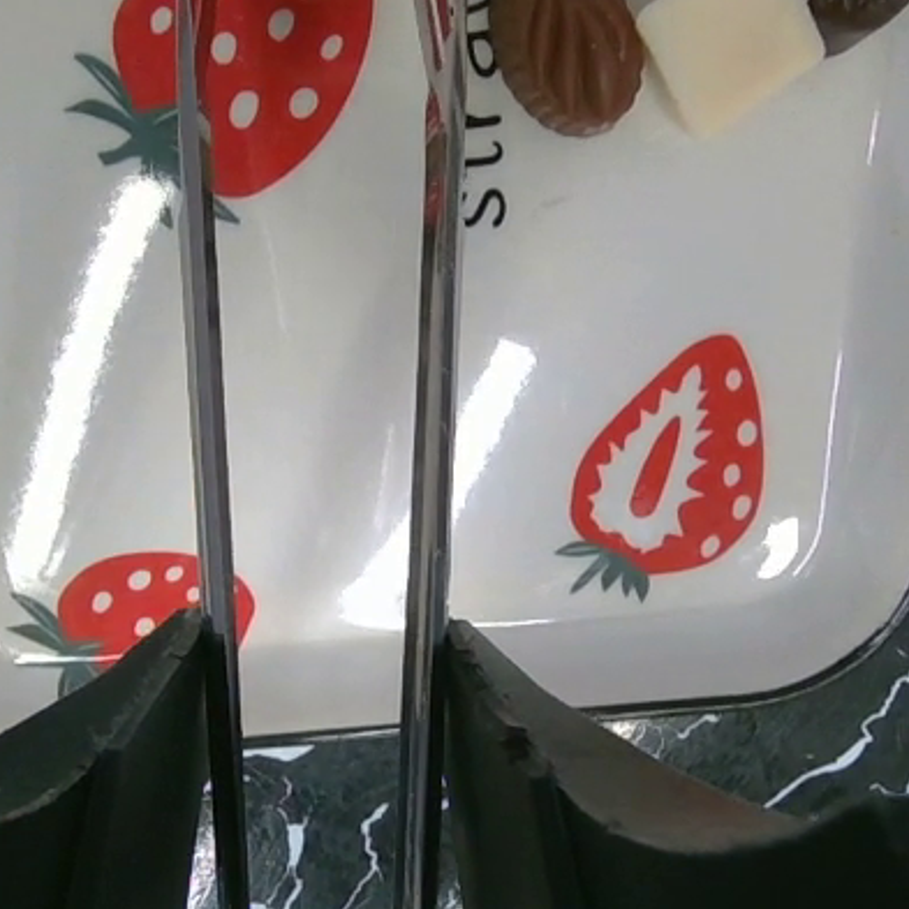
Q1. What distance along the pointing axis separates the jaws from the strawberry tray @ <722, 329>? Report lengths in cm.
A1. 8.3 centimetres

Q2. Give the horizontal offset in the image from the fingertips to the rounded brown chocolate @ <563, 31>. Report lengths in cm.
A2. 4.4 centimetres to the right

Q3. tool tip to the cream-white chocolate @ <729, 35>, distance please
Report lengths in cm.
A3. 13.5 centimetres

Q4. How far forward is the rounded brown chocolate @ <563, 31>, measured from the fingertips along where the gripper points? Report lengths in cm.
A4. 10.0 centimetres

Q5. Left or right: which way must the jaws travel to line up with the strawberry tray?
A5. right

